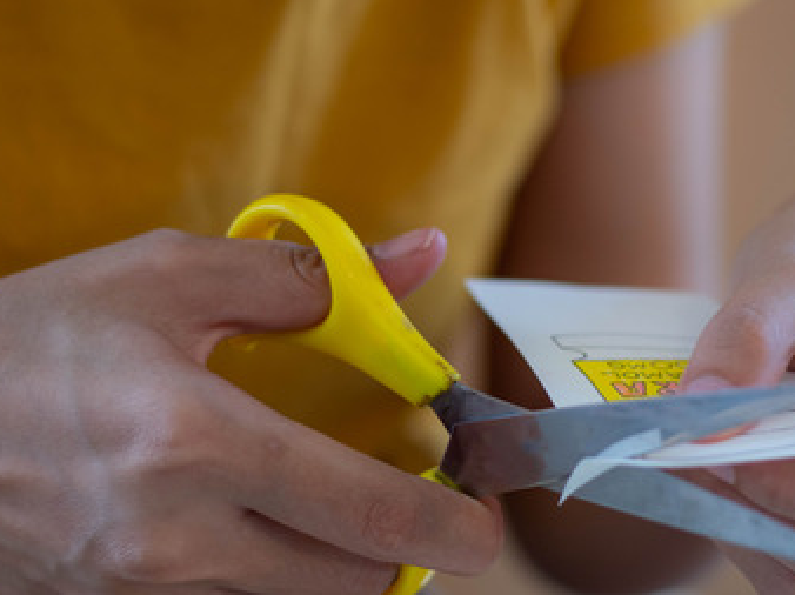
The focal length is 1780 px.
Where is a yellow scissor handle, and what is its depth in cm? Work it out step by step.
Position in the image: (358, 328)
Endpoints: (302, 196), (433, 572)
Apparent span = √((433 − 302)² + (572 − 196)²) = 398 px
Physical span ≈ 9.5 cm
Depth = focal length × physical span ÷ apparent span = 1780 × 9.5 ÷ 398 = 42.5 cm
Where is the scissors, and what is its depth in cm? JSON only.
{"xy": [523, 431], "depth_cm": 39.1}
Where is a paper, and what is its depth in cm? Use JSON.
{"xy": [643, 368], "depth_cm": 42.8}
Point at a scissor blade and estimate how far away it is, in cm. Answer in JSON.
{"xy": [598, 429], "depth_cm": 37.7}
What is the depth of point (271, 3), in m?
0.55
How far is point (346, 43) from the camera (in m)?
0.58
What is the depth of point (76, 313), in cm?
39.6
